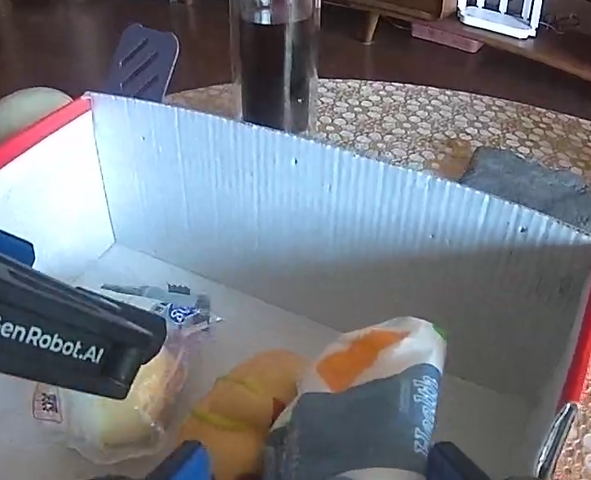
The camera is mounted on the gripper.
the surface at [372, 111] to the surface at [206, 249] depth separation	19 cm
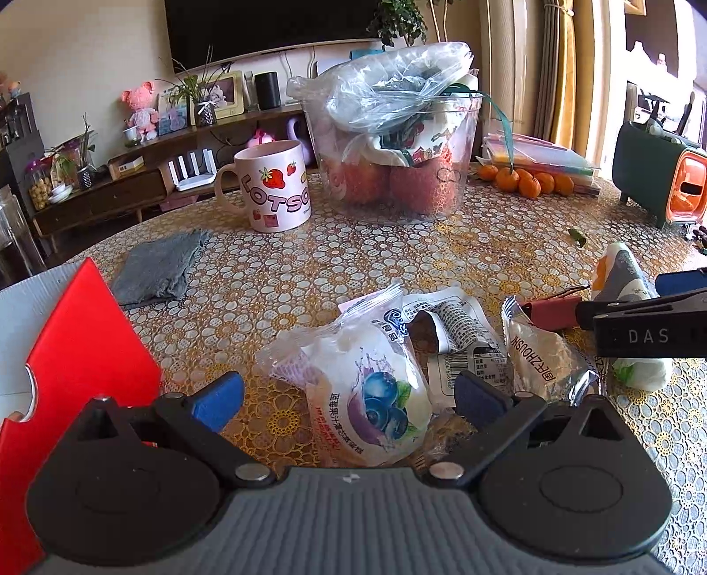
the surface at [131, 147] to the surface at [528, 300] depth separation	121 cm
